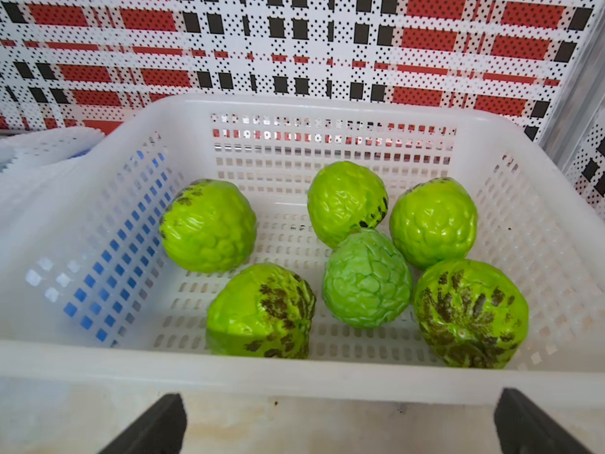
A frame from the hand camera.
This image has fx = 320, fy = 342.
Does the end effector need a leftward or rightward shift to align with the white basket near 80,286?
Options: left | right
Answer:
left
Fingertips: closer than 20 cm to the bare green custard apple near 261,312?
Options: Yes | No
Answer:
Yes
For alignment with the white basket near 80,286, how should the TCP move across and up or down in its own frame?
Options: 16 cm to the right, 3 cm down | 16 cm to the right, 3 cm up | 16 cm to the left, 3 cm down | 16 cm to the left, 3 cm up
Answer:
16 cm to the left, 3 cm down
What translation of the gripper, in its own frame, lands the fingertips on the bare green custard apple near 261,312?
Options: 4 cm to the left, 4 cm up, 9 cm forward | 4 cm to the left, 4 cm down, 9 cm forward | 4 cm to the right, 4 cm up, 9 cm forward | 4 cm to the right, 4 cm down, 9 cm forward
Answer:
4 cm to the left, 4 cm down, 9 cm forward
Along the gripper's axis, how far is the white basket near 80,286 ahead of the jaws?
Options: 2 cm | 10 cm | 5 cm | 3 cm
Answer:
10 cm
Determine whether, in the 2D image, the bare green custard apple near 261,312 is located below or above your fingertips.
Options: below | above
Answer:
above
